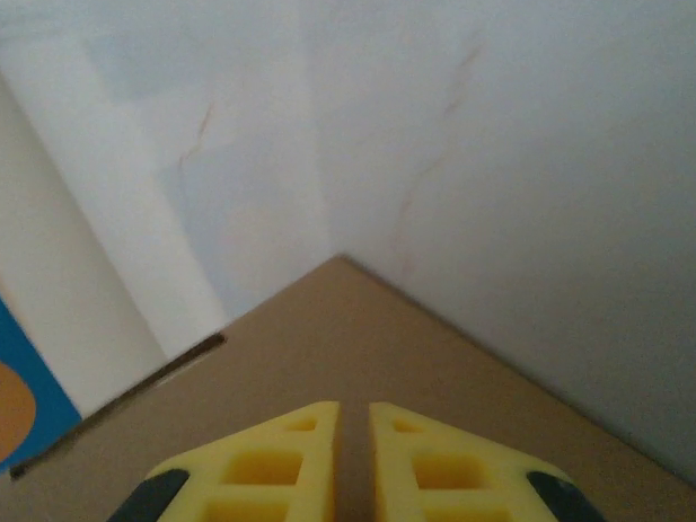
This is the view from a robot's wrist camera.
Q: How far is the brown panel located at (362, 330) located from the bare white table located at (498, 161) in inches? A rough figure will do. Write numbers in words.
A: Two inches.
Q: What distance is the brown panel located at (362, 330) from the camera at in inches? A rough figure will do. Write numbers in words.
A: Five inches.
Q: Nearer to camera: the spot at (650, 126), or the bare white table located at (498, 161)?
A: The spot at (650, 126).
